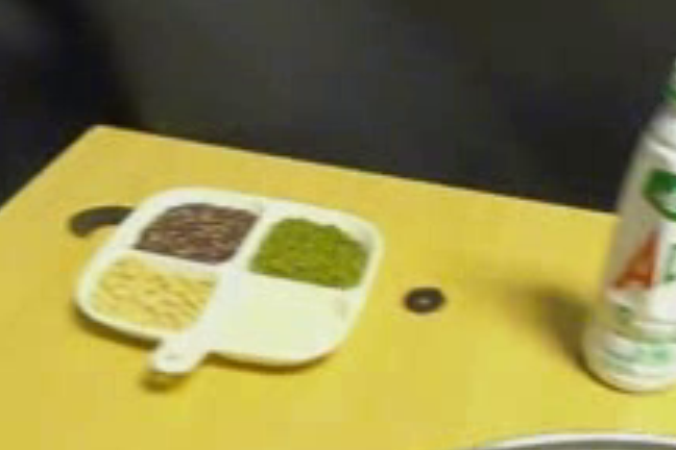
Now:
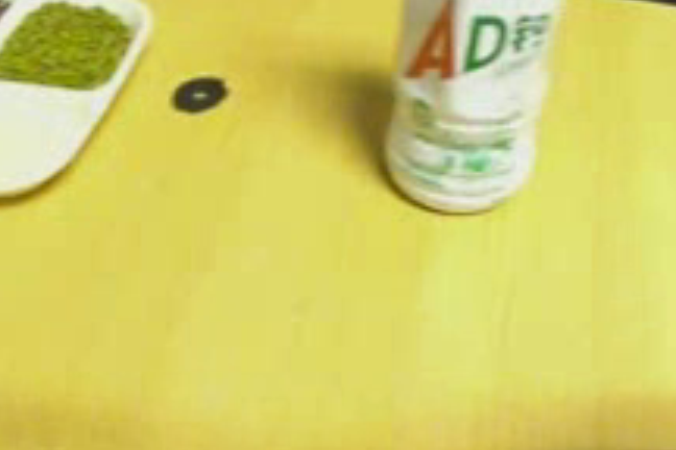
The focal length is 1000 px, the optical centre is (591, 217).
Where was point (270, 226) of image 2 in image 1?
[496, 398]
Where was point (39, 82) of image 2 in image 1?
[298, 280]
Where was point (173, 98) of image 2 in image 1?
[404, 301]
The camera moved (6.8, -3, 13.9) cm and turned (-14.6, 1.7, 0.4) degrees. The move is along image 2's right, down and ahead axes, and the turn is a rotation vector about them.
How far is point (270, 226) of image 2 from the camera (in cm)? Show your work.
Match in image 1: (496, 398)
Lens distortion: too large to triangulate
Depth ~ 40.3 cm
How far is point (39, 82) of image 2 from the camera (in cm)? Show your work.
Match in image 1: (298, 280)
Lens distortion: too large to triangulate
Depth ~ 41.4 cm
